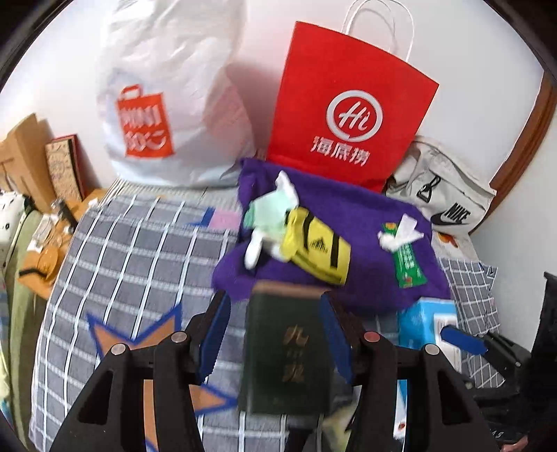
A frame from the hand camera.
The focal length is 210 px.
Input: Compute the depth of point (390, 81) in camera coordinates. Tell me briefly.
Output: Looking through the camera, point (390, 81) is about 7.9 in away.
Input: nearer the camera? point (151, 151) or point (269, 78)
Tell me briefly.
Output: Of point (151, 151) and point (269, 78), the shallower in depth is point (151, 151).
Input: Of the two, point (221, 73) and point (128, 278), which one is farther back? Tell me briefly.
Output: Comparing point (128, 278) and point (221, 73), the more distant object is point (128, 278).
